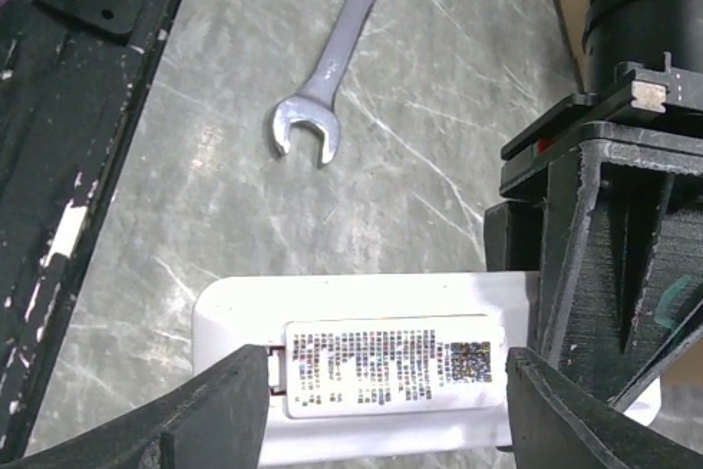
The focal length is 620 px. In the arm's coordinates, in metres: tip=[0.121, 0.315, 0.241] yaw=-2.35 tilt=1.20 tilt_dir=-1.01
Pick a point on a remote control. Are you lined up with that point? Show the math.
Remote control: at (363, 301)
Spot straight below the gripper: (371, 363)
Gap right in the picture ≈ -0.002 m
Gap up in the picture ≈ 0.016 m
Picture right, in the arm's axes = (cos(yaw), sin(yaw)) = (cos(-2.35), sin(-2.35)) = (-0.703, -0.711)
Picture up, in the arm's axes = (-sin(yaw), cos(yaw)) = (0.711, -0.703)
Move = gap right × picture right + gap up × picture up = -0.002 × (-0.703, -0.711) + 0.016 × (0.711, -0.703) = (0.013, -0.010) m
Goal = tip + move = (0.121, 0.315) + (0.013, -0.010) = (0.134, 0.305) m
Distance to move = √(0.013² + (-0.010)²) = 0.016 m
Lined up (within 0.02 m)? 0.016 < 0.02, so yes
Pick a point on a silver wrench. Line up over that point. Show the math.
Silver wrench: at (342, 58)
Spot straight below the gripper: (371, 363)
Gap right in the picture ≈ 0.084 m, ignoring height (the point only appears left of the landing spot because of the viewpoint)
Gap up in the picture ≈ 0.248 m
Picture right, in the arm's axes = (cos(yaw), sin(yaw)) = (cos(-2.35), sin(-2.35)) = (-0.703, -0.711)
Picture up, in the arm's axes = (-sin(yaw), cos(yaw)) = (0.711, -0.703)
Move = gap right × picture right + gap up × picture up = 0.084 × (-0.703, -0.711) + 0.248 × (0.711, -0.703) = (0.117, -0.234) m
Goal = tip + move = (0.121, 0.315) + (0.117, -0.234) = (0.238, 0.081) m
Distance to move = √(0.117² + (-0.234)²) = 0.262 m
Lined up to begin with (within 0.02 m)? 0.262 ≥ 0.02, so no
